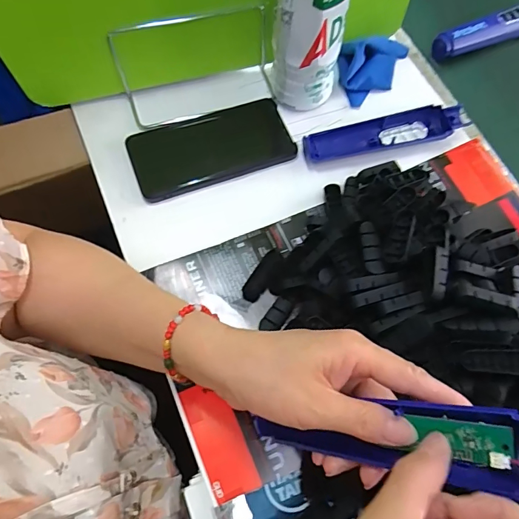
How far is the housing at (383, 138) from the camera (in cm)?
43.1
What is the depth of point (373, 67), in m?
0.44
